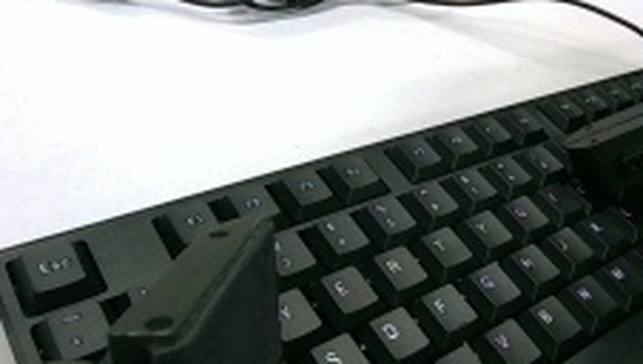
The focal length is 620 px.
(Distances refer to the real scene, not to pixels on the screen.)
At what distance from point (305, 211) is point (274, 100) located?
91 millimetres

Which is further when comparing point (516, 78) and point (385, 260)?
point (516, 78)

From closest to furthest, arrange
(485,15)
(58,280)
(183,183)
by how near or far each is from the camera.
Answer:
(58,280) < (183,183) < (485,15)

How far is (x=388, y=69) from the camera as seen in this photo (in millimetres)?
312

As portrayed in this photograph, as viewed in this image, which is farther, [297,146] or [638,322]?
[297,146]

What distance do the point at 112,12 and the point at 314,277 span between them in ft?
0.63

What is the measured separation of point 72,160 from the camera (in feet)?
0.78

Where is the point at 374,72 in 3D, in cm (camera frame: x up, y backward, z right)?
(5.4, -30.7, 2.7)

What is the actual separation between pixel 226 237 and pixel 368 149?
0.14 metres

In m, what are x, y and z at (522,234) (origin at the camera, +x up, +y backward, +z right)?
(-0.018, -0.207, 0.070)

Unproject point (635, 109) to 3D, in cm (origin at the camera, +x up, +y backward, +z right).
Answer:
(2.8, -22.3, 12.1)

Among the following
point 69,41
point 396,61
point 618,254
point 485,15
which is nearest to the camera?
point 618,254

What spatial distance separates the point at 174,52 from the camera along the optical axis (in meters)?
0.29

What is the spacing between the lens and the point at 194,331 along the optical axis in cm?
7.3

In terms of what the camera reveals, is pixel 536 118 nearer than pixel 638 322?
No

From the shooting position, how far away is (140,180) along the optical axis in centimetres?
23.3

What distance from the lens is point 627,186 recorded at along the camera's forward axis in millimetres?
221

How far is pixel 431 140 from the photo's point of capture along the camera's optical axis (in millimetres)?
236

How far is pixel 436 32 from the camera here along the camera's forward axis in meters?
0.35

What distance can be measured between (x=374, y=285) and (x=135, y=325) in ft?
0.40

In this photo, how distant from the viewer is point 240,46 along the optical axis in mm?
306

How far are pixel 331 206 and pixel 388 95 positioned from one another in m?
0.11

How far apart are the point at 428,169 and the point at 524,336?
7.3 cm
